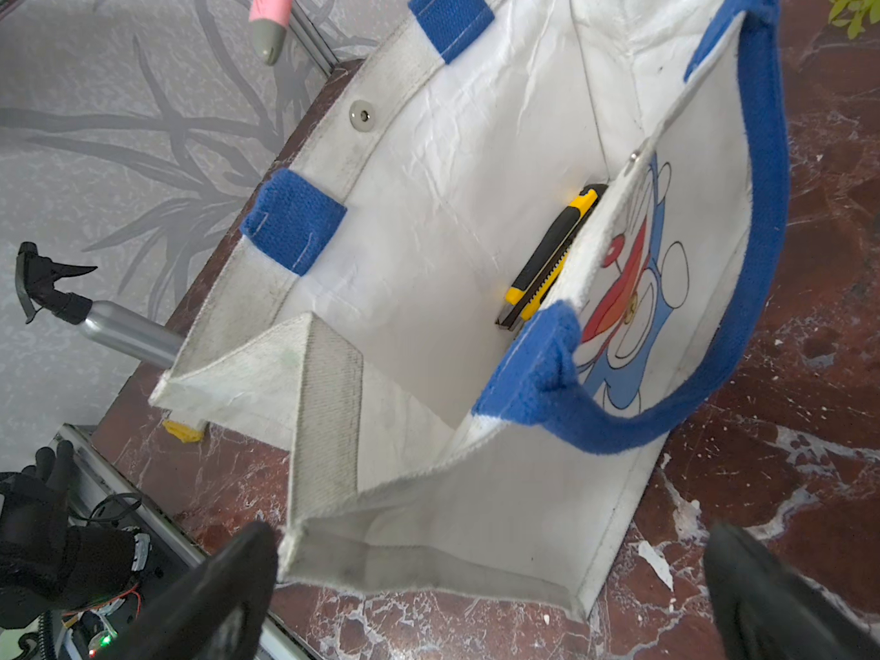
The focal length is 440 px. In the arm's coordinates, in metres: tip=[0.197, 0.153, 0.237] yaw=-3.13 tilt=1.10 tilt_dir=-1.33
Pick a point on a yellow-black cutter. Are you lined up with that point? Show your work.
Yellow-black cutter: at (551, 250)
Spot straight below the gripper: (643, 582)
Offset right in the picture ≈ -0.026 m
Offset up in the picture ≈ 0.221 m
Picture right, in the arm's axes = (cos(yaw), sin(yaw)) = (cos(-3.13), sin(-3.13)) = (-1.000, -0.012)
Picture up, in the arm's axes = (-sin(yaw), cos(yaw)) = (0.012, -1.000)
Move = offset right * picture right + offset up * picture up = -0.026 * (-1.000, -0.012) + 0.221 * (0.012, -1.000) = (0.029, -0.221) m
Goal = tip + move = (0.197, 0.153) + (0.029, -0.221) = (0.226, -0.068) m
Length of the move = sqrt(0.029^2 + (-0.221)^2) = 0.223 m
Lined up (within 0.02 m)? 0.223 >= 0.02, so no
